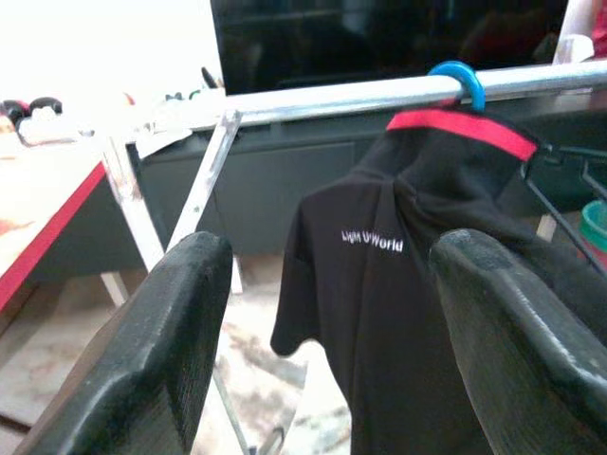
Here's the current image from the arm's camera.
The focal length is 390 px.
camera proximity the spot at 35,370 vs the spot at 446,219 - The spot at 446,219.
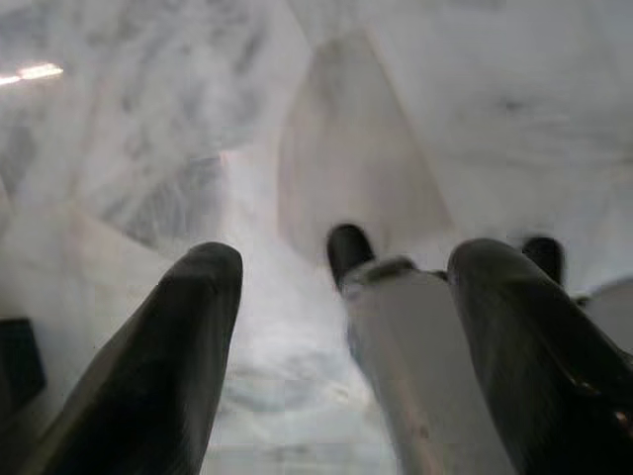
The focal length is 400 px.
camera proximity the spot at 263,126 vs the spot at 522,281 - The spot at 522,281.
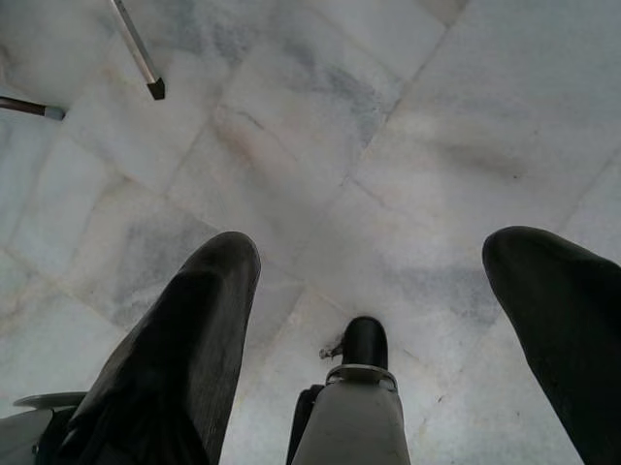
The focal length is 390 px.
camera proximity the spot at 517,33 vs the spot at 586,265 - The spot at 586,265.
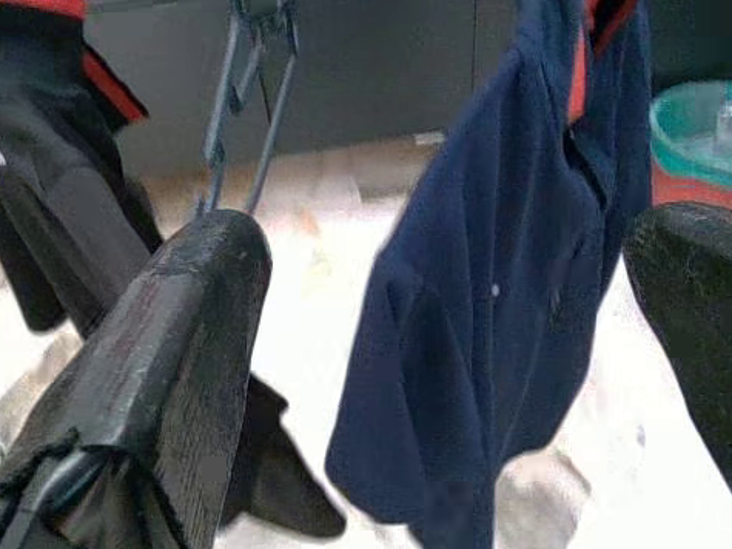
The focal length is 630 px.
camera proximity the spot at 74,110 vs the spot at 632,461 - The spot at 74,110.
